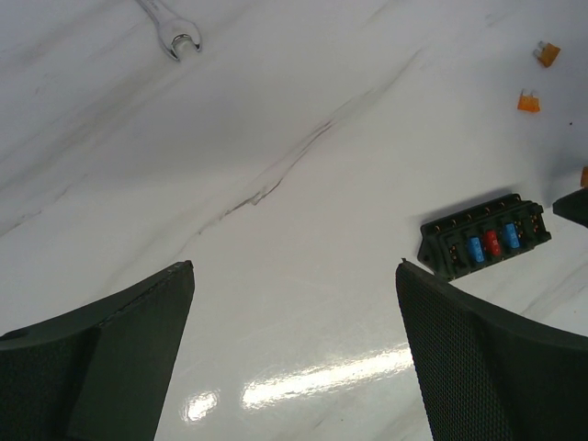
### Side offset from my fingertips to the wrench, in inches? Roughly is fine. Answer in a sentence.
That's 3 inches left.

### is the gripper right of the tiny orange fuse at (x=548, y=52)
No

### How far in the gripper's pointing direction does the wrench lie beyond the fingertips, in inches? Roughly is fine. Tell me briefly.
8 inches more.

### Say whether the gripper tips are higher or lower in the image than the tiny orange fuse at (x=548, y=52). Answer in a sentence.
In the image, the gripper tips appear lower than the tiny orange fuse at (x=548, y=52).

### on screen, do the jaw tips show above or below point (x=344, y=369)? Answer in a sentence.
The jaw tips appear above point (x=344, y=369) in the photo.

